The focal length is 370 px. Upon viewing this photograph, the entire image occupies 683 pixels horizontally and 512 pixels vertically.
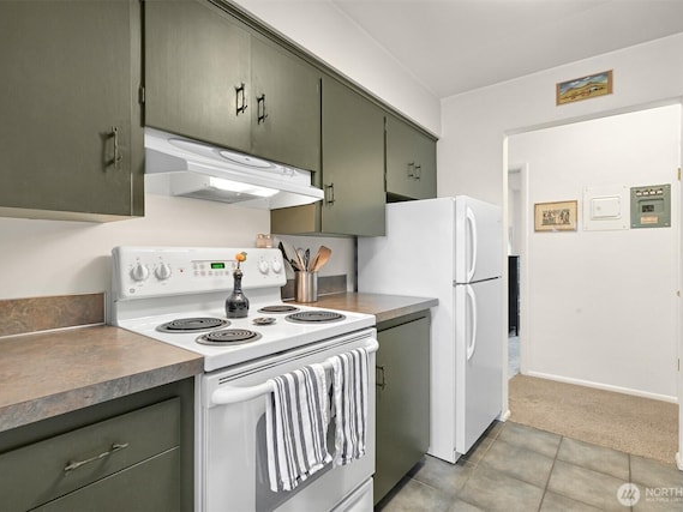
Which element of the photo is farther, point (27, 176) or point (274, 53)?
point (274, 53)

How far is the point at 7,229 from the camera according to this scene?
3.86 feet

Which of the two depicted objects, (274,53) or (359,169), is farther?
(359,169)

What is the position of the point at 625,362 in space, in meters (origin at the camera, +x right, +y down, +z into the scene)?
(2.47, 0.92, 3.19)

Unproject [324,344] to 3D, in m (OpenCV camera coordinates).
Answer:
(-0.06, 0.31, 1.30)

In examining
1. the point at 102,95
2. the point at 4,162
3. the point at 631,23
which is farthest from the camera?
the point at 631,23

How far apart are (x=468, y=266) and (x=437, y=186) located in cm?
110

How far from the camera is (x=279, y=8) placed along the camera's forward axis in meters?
1.60

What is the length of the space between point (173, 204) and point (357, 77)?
1203 millimetres

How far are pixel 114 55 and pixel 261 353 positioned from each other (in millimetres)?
997

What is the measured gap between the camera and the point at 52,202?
101 centimetres

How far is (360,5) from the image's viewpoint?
1865mm

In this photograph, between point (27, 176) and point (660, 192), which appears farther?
point (660, 192)

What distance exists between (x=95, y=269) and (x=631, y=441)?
10.3 ft

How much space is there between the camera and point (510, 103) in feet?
8.63

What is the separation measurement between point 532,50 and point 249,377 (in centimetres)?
247

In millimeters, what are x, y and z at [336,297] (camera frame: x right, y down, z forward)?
(-27, 252, 2217)

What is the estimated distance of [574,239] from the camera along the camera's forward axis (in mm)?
3429

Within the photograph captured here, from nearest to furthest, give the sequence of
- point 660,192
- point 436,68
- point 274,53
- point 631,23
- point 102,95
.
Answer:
point 102,95
point 274,53
point 631,23
point 436,68
point 660,192

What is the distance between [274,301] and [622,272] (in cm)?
310

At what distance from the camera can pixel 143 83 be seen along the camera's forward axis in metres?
1.20

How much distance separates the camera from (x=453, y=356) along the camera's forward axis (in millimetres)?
2067

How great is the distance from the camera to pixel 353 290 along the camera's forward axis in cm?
257
